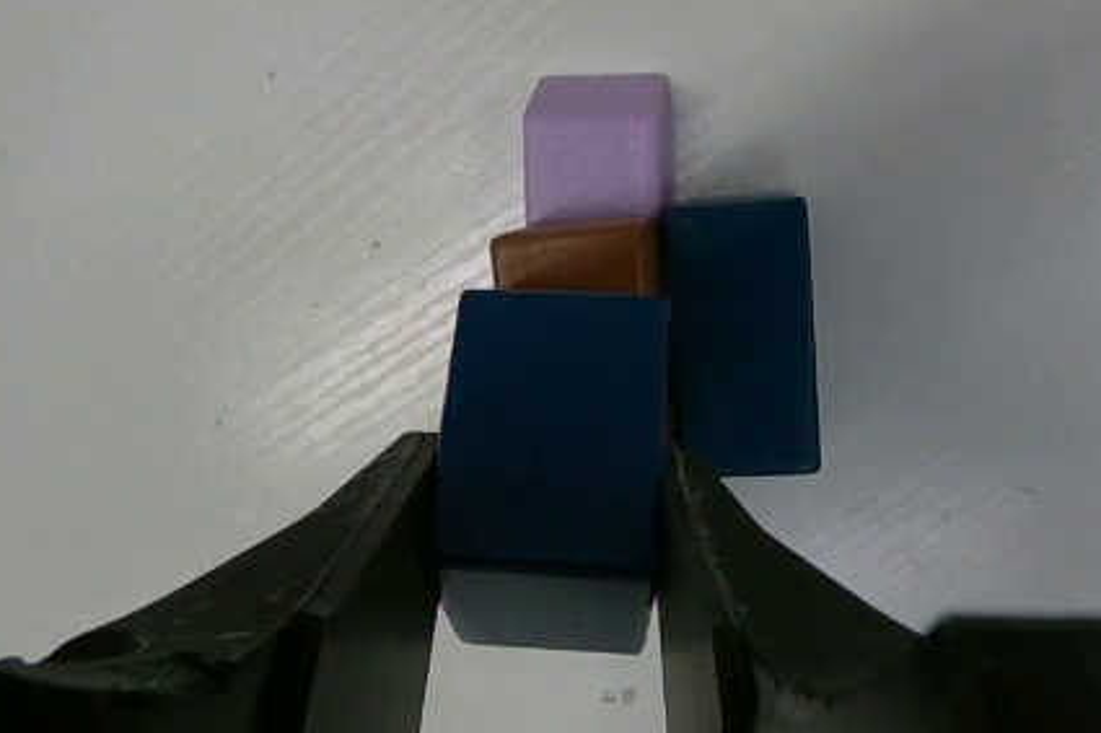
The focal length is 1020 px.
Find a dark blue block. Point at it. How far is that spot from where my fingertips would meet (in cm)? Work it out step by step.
Where the fingertips would meet: pixel (546, 465), depth: about 14.9 cm
Dark blue block: pixel (739, 252), depth: about 21.2 cm
Forward = object depth - fingertip depth = 21.2 - 14.9 = 6.3 cm
Right of the fingertips: about 3.8 cm
Down from the fingertips: about -3.7 cm
Straight-line distance = sqrt(forward^2 + right^2 + down^2) = sqrt(6.3^2 + 3.8^2 + (-3.7)^2) = 8.2 cm
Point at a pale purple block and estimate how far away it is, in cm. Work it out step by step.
Pixel: (597, 128)
Edges: (524, 148), (672, 148)
Apparent span = 672 - 524 = 148 px
Physical span: about 3.2 cm
Depth = focal length * physical span / apparent span = 1020 * 3.2 / 148 = 22.1 cm
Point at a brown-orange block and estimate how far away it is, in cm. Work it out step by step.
Pixel: (597, 257)
Edges: (493, 257), (659, 257)
Apparent span = 659 - 493 = 166 px
Physical span: about 3.1 cm
Depth = focal length * physical span / apparent span = 1020 * 3.1 / 166 = 19.0 cm
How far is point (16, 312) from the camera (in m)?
0.268
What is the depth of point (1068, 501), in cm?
24.0
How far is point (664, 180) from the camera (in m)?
0.224
